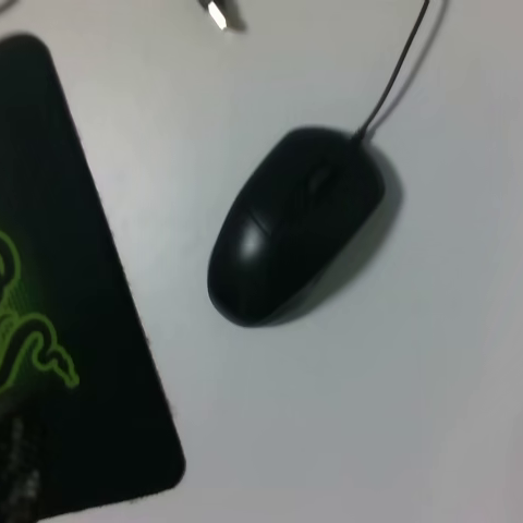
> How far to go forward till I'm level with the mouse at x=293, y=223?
Approx. 196 millimeters.
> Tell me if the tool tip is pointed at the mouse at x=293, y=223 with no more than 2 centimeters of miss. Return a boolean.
False
